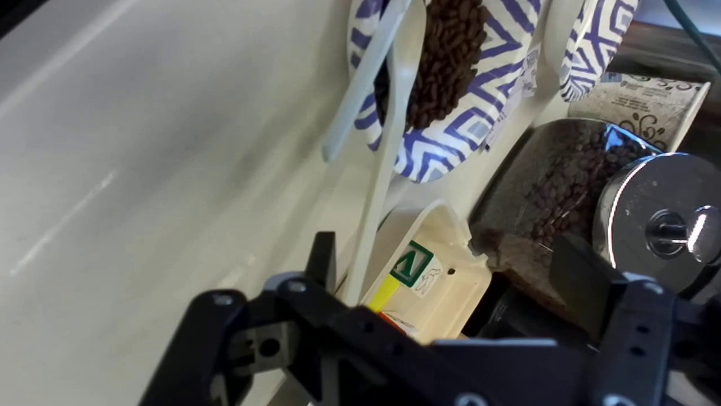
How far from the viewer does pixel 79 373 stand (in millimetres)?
166

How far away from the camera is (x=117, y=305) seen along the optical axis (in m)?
0.16

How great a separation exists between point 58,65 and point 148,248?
72mm

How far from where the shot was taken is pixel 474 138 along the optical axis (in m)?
0.25

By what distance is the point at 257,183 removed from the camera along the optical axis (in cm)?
19.0

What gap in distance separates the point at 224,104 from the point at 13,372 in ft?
0.39

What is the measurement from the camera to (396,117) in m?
0.18

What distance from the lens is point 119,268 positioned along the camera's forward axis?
159mm

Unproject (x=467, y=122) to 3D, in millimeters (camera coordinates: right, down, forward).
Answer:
(66, -49, 254)

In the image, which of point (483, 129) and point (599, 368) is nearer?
point (599, 368)

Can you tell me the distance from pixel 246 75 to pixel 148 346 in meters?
0.13

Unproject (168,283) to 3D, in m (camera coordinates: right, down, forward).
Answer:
(-0.082, 0.035, 0.178)

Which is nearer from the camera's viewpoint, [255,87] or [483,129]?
[255,87]

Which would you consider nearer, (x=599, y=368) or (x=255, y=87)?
(x=599, y=368)

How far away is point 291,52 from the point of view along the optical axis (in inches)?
6.79

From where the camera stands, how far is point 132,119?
13.9cm

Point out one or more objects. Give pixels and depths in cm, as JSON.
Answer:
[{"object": "white spoon", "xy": [390, 132], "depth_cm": 18.0}, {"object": "shiny lid", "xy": [641, 207], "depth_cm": 31.9}]

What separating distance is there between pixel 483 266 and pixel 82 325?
33.3 cm
